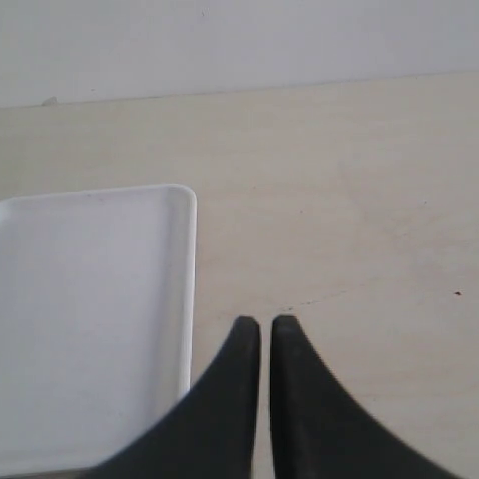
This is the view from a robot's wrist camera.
> Still short of the tray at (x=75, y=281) after the jaws advance 300 millimeters straight ahead?
no
> The tray: left or right of the hand?
left
